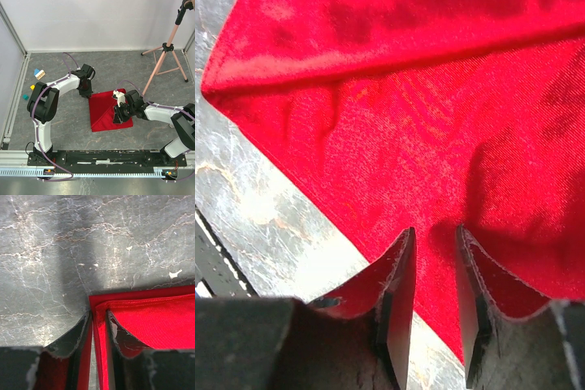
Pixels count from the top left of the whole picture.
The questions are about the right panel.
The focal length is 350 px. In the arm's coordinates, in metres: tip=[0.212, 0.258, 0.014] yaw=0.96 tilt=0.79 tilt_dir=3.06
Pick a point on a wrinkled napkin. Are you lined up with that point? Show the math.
Wrinkled napkin: pixel (584, 122)
Spot straight below the gripper: (442, 230)
Offset right in the picture ~ 0.054 m
Offset up in the picture ~ 0.048 m
Picture right, in the arm's axes = (cos(yaw), sin(yaw)) = (cos(0.96), sin(0.96)) = (0.574, 0.819)
Picture up, in the arm's axes = (-sin(yaw), cos(yaw)) = (-0.819, 0.574)
Move = offset right * picture right + offset up * picture up = 0.054 * (0.574, 0.819) + 0.048 * (-0.819, 0.574) = (-0.008, 0.072) m
Target = tip + move = (0.212, 0.258) + (-0.008, 0.072) = (0.204, 0.330) m
Length of the move = sqrt((-0.008)**2 + 0.072**2) = 0.072 m
Lined up (within 0.02 m)? 0.072 >= 0.02, so no
